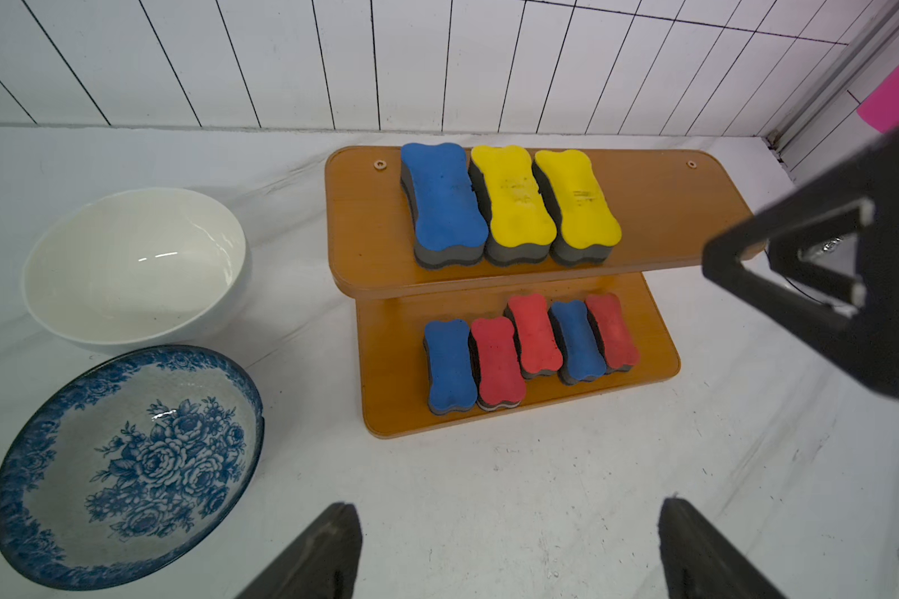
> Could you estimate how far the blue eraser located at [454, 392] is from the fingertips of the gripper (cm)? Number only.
19.5
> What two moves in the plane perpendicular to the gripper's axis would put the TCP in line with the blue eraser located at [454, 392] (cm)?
left by 3.2, then down by 9.9
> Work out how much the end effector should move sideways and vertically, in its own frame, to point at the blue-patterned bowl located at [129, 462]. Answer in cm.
left by 23.2, then down by 10.4
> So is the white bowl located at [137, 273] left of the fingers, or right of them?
left
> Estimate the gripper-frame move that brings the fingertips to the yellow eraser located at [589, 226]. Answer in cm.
right by 5.2, then up by 2.7, then forward by 14.7
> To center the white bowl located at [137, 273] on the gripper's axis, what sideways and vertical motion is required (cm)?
left by 27.4, then down by 2.3
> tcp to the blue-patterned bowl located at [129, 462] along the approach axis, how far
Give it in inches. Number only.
4.2
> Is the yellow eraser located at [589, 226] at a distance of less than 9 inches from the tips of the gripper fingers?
Yes.
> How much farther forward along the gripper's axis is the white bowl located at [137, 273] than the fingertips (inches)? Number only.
8.0
